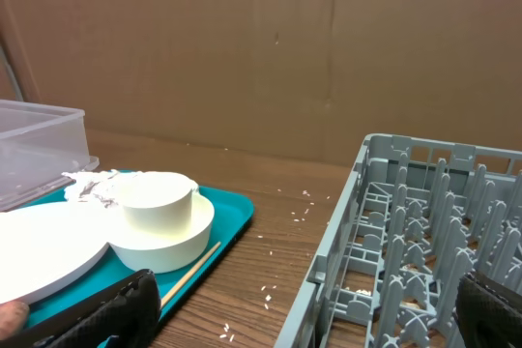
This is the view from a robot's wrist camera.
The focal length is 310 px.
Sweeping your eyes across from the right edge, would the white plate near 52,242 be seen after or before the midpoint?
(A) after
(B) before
A

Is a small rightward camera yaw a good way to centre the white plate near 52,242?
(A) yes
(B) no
B

